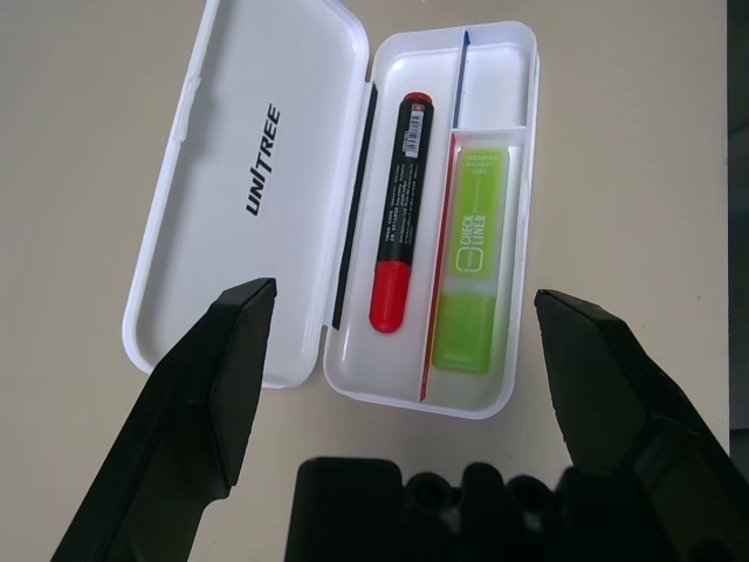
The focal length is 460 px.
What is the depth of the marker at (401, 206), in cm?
23.6
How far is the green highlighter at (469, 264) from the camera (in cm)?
22.0
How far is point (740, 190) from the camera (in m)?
0.196
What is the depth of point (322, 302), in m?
0.229
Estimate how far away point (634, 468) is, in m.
0.077
